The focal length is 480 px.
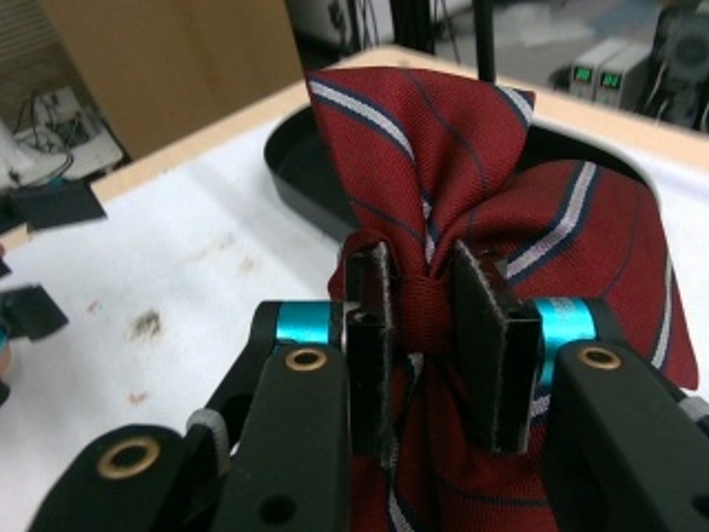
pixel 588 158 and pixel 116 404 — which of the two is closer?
pixel 116 404

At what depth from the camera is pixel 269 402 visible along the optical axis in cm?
5.8

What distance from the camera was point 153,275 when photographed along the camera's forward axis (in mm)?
343

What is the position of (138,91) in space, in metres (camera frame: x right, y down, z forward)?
(-0.728, -0.588, 1.646)

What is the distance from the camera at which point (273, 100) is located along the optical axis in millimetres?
562

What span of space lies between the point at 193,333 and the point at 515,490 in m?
0.244

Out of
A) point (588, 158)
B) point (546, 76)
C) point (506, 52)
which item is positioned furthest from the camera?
point (506, 52)

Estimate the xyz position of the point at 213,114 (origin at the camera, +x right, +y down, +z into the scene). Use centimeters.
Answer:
(-52.8, -57.2, 182.8)

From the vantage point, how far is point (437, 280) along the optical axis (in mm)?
105

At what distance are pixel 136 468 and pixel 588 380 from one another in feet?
0.179

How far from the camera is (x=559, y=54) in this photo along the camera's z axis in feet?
6.567

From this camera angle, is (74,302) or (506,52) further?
(506,52)

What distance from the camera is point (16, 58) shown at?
2.016m

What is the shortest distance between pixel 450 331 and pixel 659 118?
1640mm

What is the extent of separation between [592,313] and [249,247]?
0.955 ft

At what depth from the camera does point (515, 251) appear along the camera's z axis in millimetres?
101

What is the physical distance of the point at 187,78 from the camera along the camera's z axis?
5.617 feet
